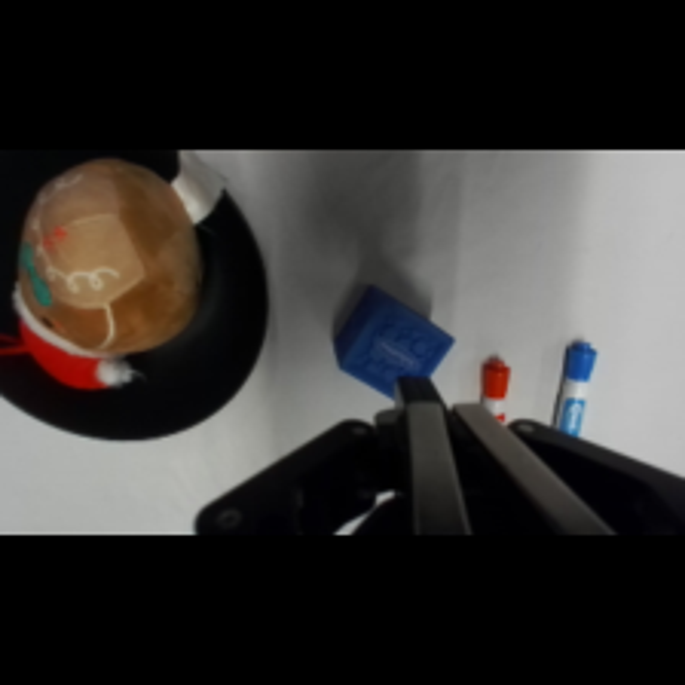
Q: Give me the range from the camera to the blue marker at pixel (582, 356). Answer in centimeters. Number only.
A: 29.5
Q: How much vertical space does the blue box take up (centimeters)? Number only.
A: 5.2
